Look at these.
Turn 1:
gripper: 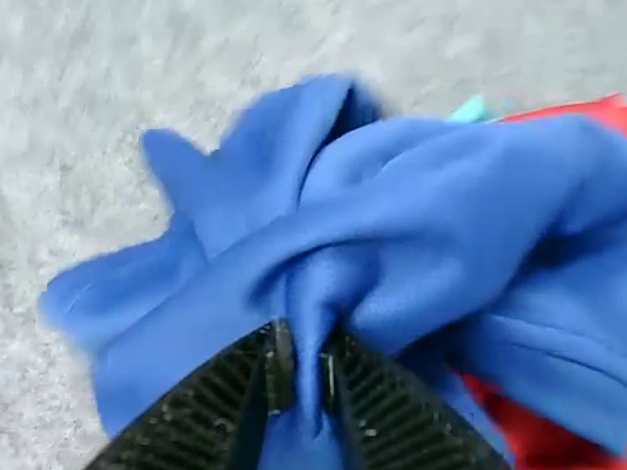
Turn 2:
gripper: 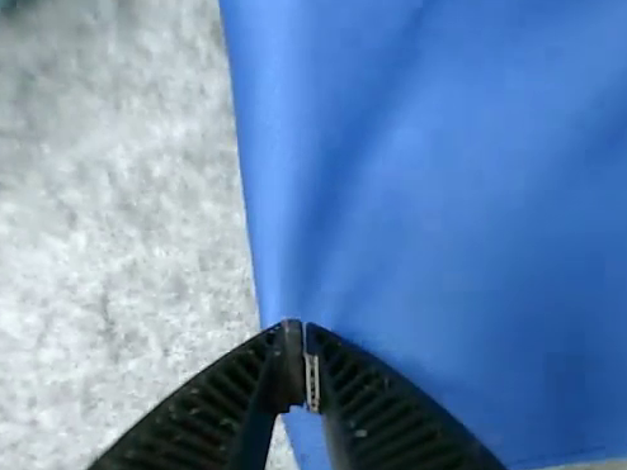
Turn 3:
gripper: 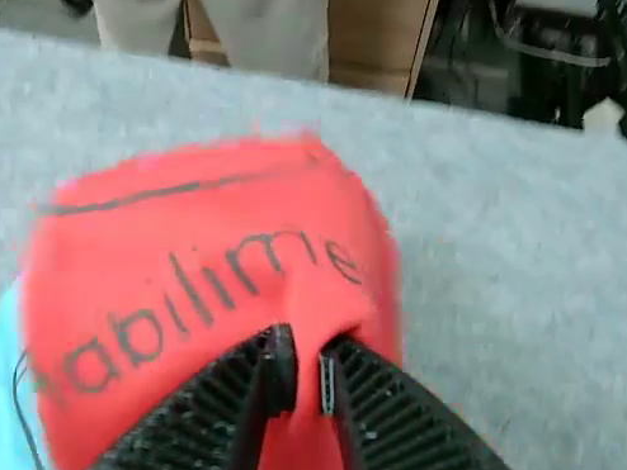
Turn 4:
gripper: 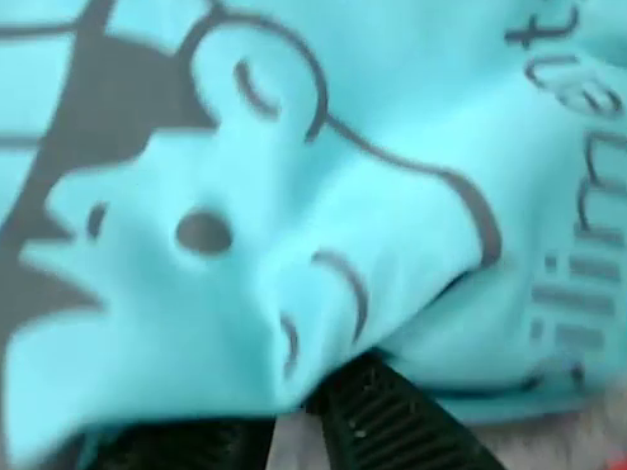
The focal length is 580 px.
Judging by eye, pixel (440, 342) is eleven centimetres from the camera.
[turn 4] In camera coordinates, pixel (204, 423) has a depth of ten centimetres.
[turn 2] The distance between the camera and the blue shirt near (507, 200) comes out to fourteen centimetres.
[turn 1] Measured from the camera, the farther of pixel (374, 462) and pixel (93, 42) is pixel (93, 42).
